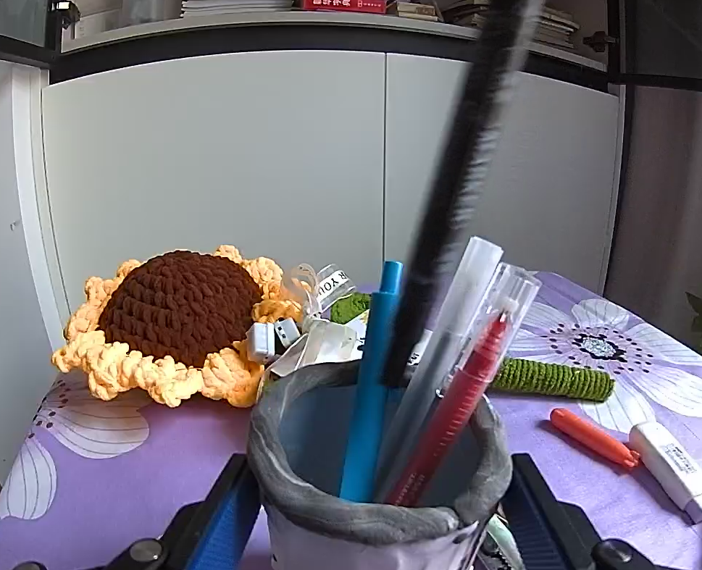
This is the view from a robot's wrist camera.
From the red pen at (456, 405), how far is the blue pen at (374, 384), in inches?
approx. 0.8 inches
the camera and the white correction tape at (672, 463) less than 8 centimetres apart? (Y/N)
N
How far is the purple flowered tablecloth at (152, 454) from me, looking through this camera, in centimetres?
approx. 23.6 centimetres
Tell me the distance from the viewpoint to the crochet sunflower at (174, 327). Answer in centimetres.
approx. 27.5 centimetres
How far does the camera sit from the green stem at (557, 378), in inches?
approx. 10.9 inches
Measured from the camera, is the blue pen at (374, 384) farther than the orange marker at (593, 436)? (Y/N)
N
